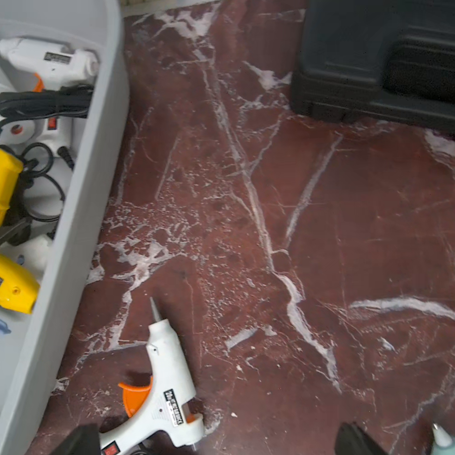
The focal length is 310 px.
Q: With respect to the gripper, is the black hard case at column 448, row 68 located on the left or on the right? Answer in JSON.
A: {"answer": "right"}
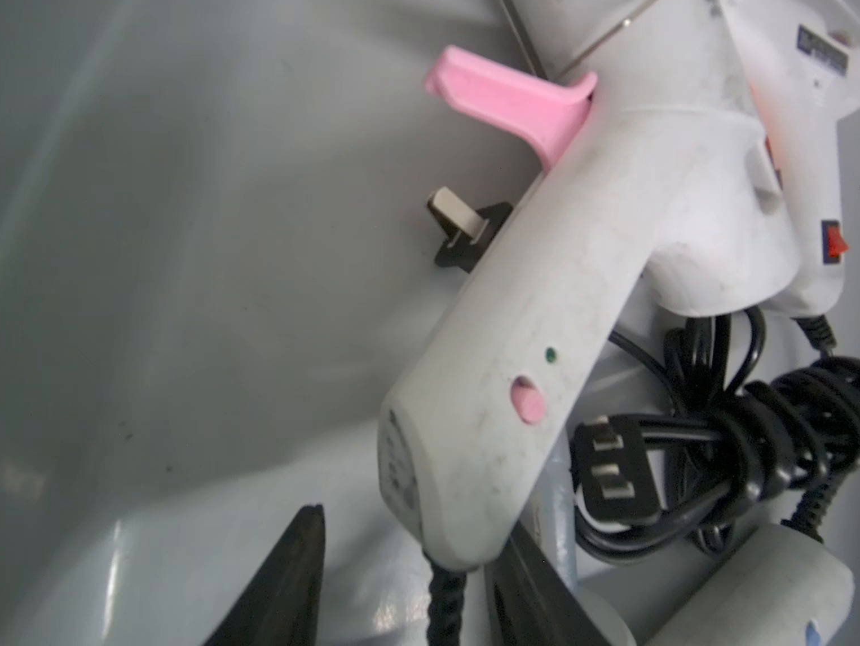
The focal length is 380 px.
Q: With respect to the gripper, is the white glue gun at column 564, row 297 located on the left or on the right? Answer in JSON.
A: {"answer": "right"}
